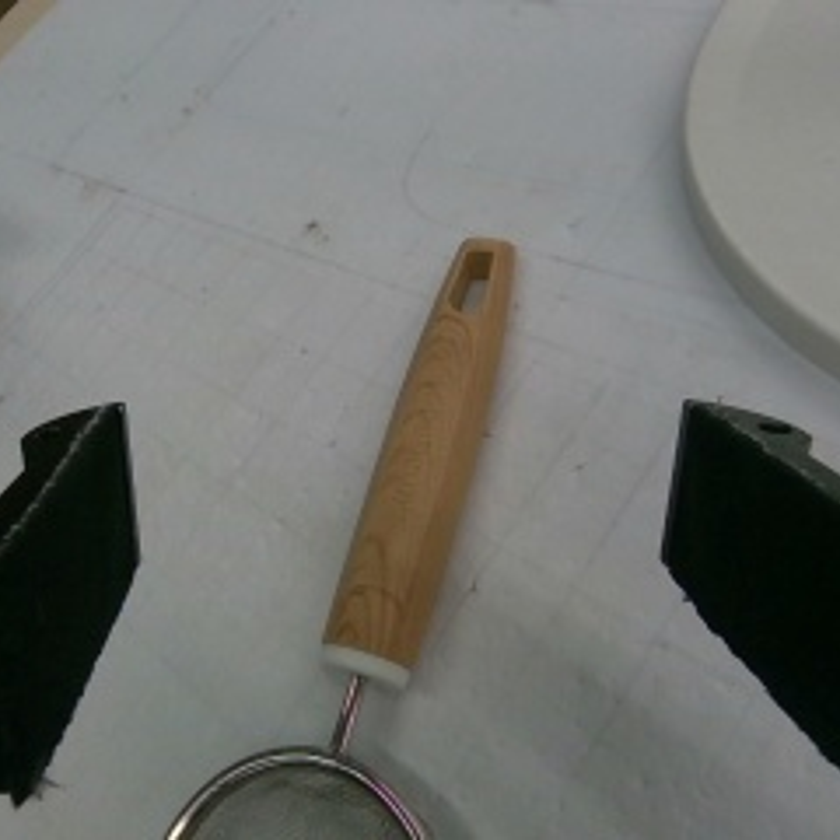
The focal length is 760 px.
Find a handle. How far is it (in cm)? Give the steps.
Pixel: (439, 425)
Opposite edges: (385, 444), (469, 470)
Size in the image = √((469 - 385)² + (470 - 444)²) = 88 px
Real size ≈ 2.1 cm
Distance = focal length · real size / size in the image = 760 · 2.1 / 88 = 18.1 cm
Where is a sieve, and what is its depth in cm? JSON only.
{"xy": [299, 792], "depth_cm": 16.9}
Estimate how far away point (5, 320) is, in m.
0.31
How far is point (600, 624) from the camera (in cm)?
16.1
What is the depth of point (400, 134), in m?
0.27
